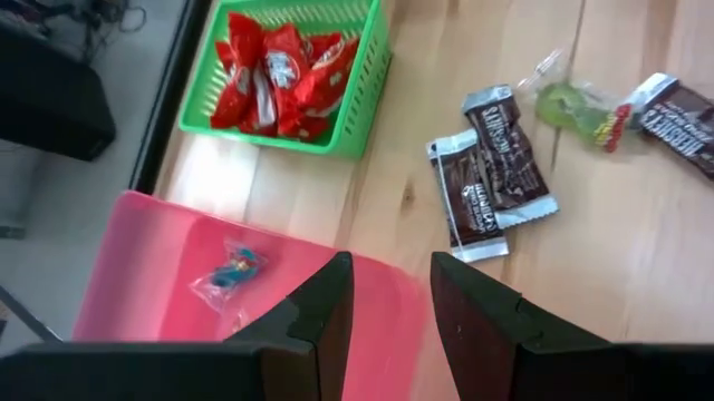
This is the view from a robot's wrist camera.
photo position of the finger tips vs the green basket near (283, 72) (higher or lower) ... lower
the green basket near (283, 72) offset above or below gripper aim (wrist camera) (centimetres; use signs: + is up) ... 5.5
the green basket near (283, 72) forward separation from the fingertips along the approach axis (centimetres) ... 18.3
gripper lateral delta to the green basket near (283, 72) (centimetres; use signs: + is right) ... -6.6
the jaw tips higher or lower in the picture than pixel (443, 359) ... higher
